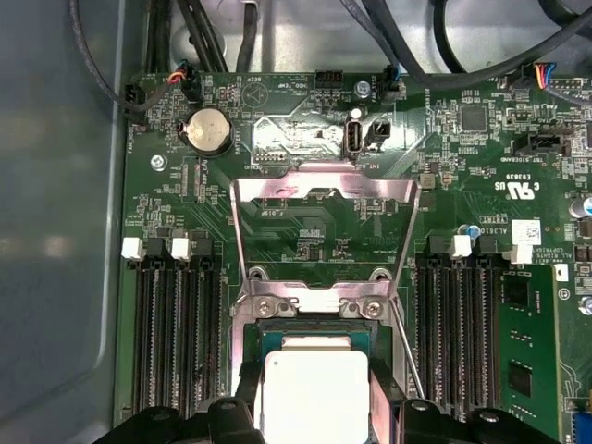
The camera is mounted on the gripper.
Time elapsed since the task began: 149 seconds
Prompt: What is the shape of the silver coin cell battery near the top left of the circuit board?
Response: Round and flat

Prompt: The thin locking lever at (410, 357) — depth (cm)? Roughly is fine.
Response: Looks like 16 cm.

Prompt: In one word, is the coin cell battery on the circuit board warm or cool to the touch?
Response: Unknown

Prompt: Please give distance of the point at (324, 188) from the thin locking lever at (410, 357). I need it in cm. Roughly is fine.
Response: Around 8 cm.

Prompt: Is it the spot at pixel (391, 158) or the spot at pixel (76, 374) that's farther from the camera?
Response: Looks like the spot at pixel (391, 158).

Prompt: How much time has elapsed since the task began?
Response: The elapsed time is 149 seconds.

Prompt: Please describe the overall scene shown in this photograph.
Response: The photograph shows a green circuit board with memory slots on both sides of a central socket, whose metal frame is raised. Dark cables run across the top, and a smooth grey surface lies to the left. A black gripper reaches in from the bottom edge, with a bright white square object in front of it.

